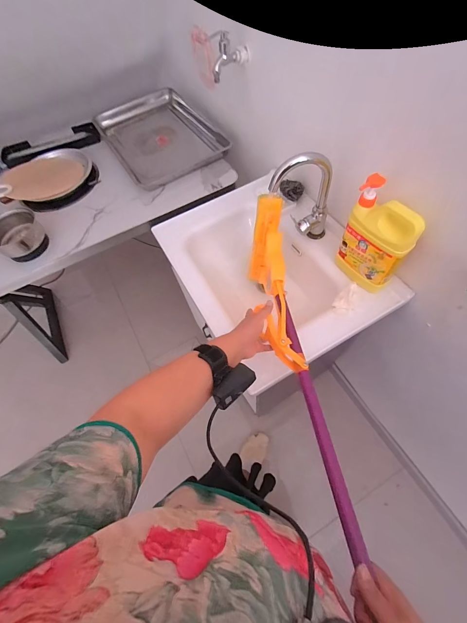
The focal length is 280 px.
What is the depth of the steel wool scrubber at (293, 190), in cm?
85.8
